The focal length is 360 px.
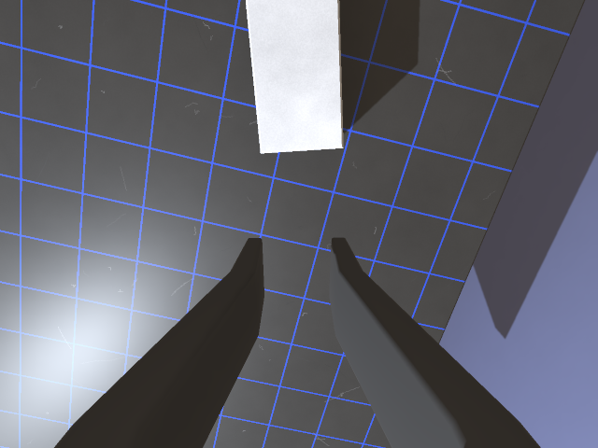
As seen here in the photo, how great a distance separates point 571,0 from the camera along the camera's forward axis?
0.217 meters

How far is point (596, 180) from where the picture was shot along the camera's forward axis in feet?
1.963

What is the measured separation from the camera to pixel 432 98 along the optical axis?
23.6cm

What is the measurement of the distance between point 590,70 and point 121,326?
863 millimetres

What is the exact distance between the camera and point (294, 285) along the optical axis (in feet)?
0.913

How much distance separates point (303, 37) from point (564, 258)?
25.86 inches

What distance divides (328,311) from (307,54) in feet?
0.611

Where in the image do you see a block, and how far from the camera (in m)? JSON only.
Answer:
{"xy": [296, 74], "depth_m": 0.188}

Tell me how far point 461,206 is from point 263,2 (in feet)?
0.601

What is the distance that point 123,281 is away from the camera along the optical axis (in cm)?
27.9

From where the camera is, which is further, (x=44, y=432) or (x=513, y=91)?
(x=44, y=432)

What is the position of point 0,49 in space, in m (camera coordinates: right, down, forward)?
(-0.191, -0.112, 0.230)

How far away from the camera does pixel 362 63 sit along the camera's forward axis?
230 millimetres

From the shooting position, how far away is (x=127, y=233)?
26.7cm

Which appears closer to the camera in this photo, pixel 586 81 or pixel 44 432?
pixel 44 432

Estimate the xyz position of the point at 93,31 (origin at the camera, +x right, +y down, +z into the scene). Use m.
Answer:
(-0.129, -0.121, 0.226)

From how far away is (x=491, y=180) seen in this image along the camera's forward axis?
0.251 meters

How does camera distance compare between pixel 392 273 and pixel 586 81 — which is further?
pixel 586 81
